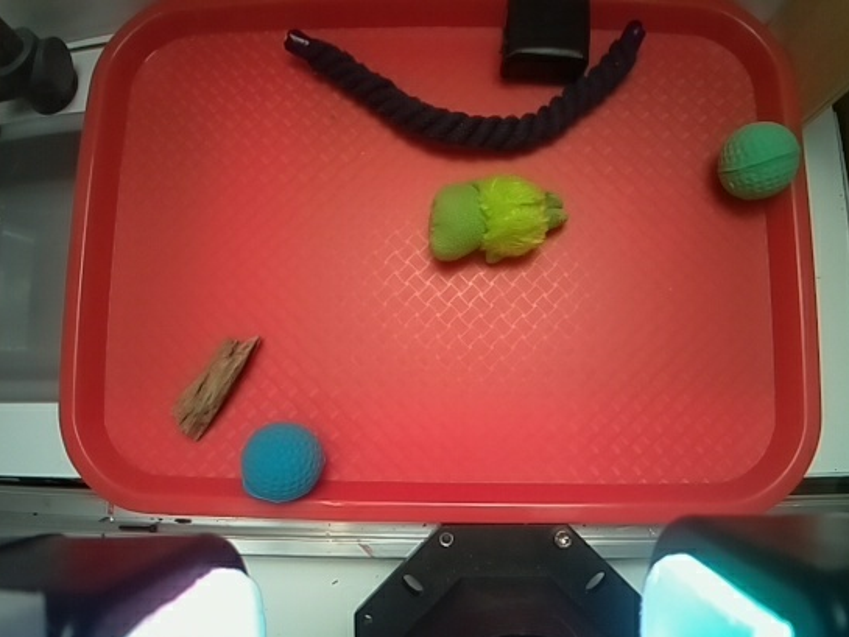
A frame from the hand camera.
- I'd like the distance from the camera to the ball. Use centimetres. No need to be exact. Number only.
= 25
- I'm wondering whether the ball is less wide than 2.3cm.
= no
